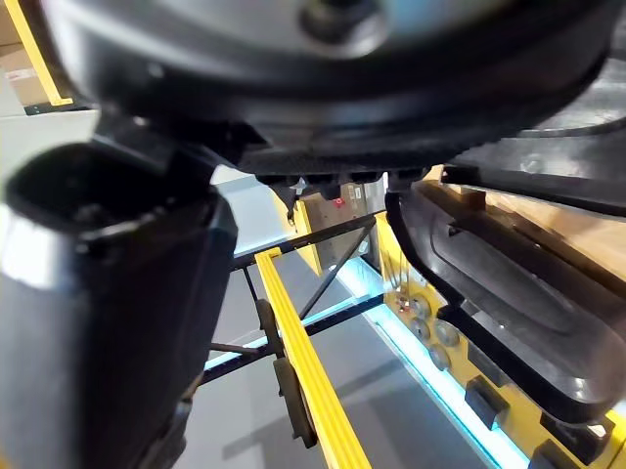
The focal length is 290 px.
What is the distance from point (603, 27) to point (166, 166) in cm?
8.0

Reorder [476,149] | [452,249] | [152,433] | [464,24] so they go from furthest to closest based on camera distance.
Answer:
[452,249], [476,149], [152,433], [464,24]

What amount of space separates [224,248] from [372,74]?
0.050m

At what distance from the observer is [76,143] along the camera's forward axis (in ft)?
0.190

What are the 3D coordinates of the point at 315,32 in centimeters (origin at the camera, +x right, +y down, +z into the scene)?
(0.0, -3.1, 4.3)

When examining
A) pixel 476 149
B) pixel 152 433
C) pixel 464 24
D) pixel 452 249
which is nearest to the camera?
pixel 464 24

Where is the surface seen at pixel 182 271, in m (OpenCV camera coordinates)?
(-0.028, 0.006, 0.061)

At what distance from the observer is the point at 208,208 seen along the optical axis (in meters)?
0.064

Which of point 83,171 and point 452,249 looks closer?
point 83,171

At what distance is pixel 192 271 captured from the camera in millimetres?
64

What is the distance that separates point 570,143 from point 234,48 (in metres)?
0.213

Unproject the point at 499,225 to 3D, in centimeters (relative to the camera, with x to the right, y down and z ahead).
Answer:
(18.0, -1.8, 29.4)

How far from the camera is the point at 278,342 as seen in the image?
0.902m

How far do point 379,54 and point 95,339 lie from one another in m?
0.064

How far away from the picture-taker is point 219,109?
0.053 meters

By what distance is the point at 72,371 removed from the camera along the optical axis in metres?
0.049

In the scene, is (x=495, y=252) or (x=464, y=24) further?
(x=495, y=252)

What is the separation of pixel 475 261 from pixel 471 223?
0.132 feet

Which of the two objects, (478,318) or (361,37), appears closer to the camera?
(361,37)

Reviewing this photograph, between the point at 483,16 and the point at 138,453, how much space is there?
0.342ft

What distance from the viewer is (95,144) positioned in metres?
0.057

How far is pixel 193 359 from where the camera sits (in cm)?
7.3

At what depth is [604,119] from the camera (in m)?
0.159
